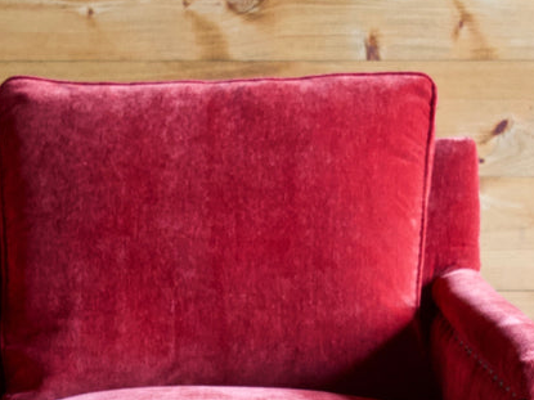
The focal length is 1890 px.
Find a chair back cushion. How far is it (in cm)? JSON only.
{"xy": [211, 232], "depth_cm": 241.5}
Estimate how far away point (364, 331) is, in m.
2.423
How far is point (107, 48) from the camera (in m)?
2.781
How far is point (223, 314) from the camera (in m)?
2.420
